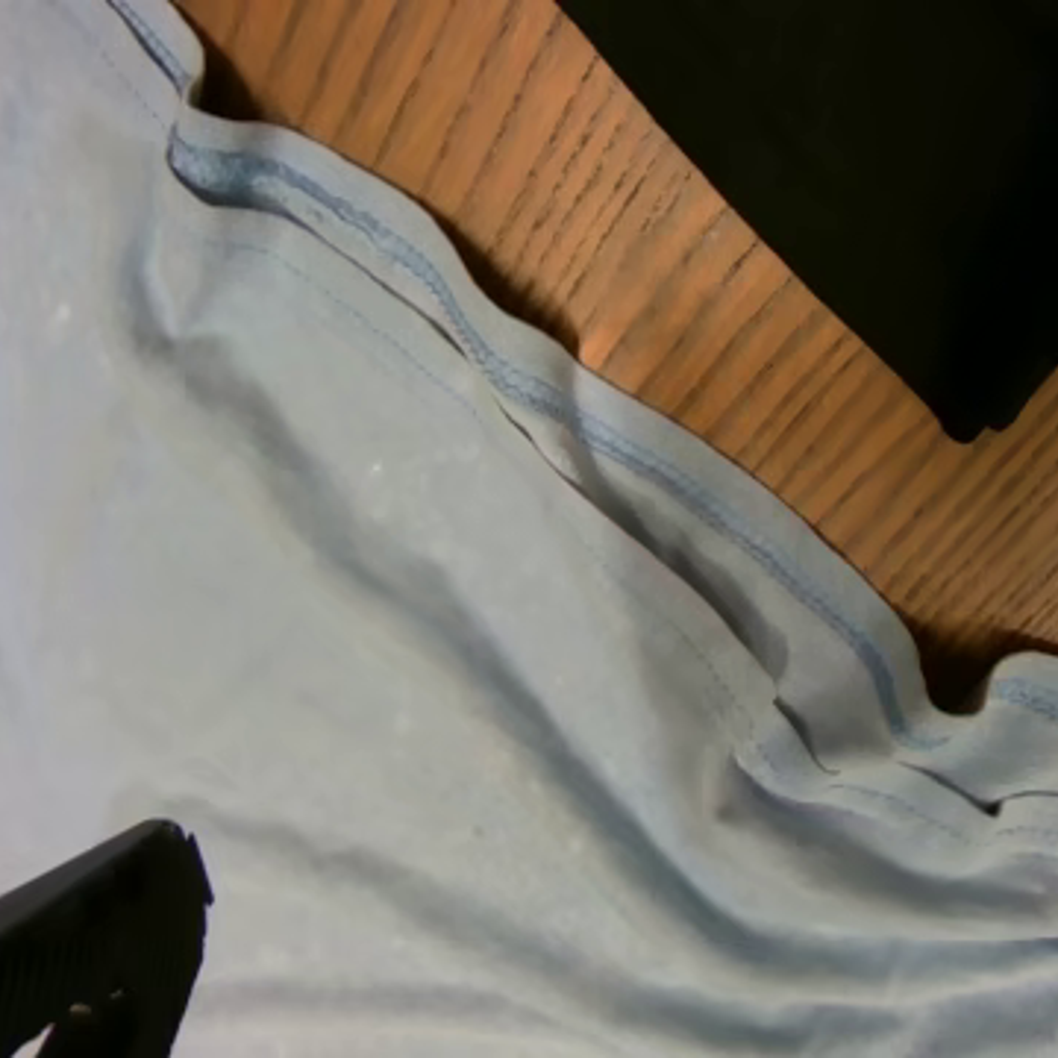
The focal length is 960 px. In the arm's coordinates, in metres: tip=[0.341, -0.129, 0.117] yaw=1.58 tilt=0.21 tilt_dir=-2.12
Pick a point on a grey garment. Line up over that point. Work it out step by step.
Grey garment: pixel (216, 545)
Where the gripper would land: (747, 510)
Offset right in the image ≈ -0.133 m
Offset up in the image ≈ -0.019 m
Image right, in the arm's axes = (cos(yaw), sin(yaw)) = (cos(1.58), sin(1.58)) = (-0.009, 1.000)
Image up, in the arm's axes = (-sin(yaw), cos(yaw)) = (-1.000, -0.009)
Move = offset right × image right + offset up × image up = -0.133 × (-0.009, 1.000) + (-0.019) × (-1.000, -0.009) = (0.020, -0.133) m
Goal = tip + move = (0.341, -0.129) + (0.020, -0.133) = (0.361, -0.262) m
Distance to move = √(0.020² + (-0.133)²) = 0.134 m
Lined up before moving (within 0.02 m)? 0.134 ≥ 0.02, so no
